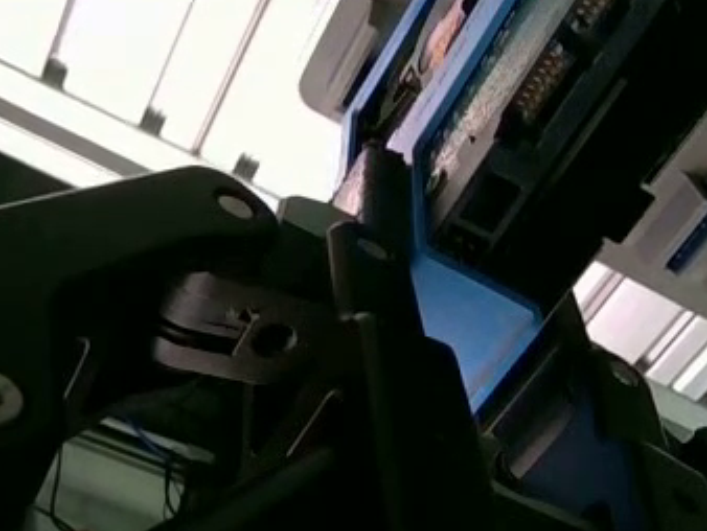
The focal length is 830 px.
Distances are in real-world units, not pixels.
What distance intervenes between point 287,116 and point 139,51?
0.060 m

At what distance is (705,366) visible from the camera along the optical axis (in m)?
0.370

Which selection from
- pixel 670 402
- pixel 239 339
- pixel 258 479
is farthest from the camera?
pixel 670 402

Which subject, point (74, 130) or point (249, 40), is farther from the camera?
point (74, 130)

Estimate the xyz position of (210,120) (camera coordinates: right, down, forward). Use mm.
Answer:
(-56, -57, 329)

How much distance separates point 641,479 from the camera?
96 millimetres

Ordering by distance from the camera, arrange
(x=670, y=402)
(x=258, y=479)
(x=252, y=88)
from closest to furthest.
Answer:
(x=258, y=479)
(x=252, y=88)
(x=670, y=402)

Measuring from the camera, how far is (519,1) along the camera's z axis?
0.142 meters

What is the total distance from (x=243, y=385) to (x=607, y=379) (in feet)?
0.175

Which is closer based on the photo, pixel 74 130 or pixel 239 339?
pixel 239 339

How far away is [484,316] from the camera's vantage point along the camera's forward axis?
5.18 inches

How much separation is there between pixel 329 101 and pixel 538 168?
0.197m

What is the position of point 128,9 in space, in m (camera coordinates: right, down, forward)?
(-0.082, -0.094, 0.310)

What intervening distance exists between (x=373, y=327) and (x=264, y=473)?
0.023 meters

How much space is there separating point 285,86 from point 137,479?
1138 millimetres

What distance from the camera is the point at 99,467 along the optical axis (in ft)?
4.359

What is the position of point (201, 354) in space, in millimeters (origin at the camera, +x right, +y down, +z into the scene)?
(-20, 12, 110)

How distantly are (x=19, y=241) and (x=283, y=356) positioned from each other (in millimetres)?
37

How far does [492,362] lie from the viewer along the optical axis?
13.6cm

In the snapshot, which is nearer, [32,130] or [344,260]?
[344,260]

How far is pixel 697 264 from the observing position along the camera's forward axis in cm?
33.4

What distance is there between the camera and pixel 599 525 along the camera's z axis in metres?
0.096

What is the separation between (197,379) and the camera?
0.111 m
